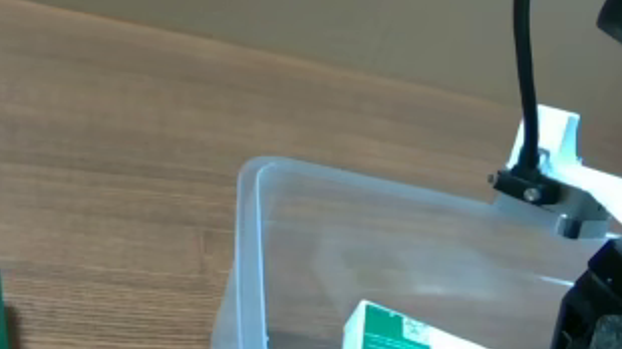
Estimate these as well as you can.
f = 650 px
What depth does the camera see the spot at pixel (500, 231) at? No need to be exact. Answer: 32 centimeters
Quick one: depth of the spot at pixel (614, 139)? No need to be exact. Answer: 72 centimeters
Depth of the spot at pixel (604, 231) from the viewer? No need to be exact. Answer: 28 centimeters
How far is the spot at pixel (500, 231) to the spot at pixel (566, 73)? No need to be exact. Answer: 44 centimeters
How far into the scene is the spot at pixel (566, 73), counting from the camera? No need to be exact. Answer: 70 centimeters
